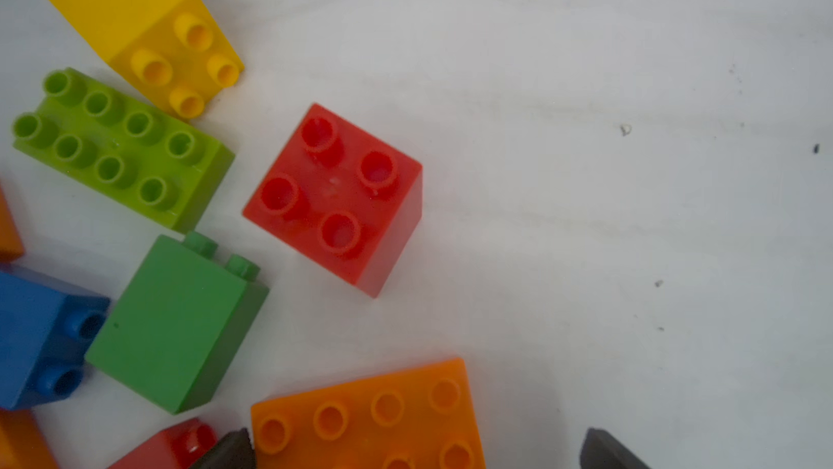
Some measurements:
Is the right half of the image free of the yellow brick at <128, 3>?
A) yes
B) no
A) yes
Where would you grab the yellow brick at <128, 3>, its left or right side, to pull it in toward the middle of the image?
A) left
B) right
B) right
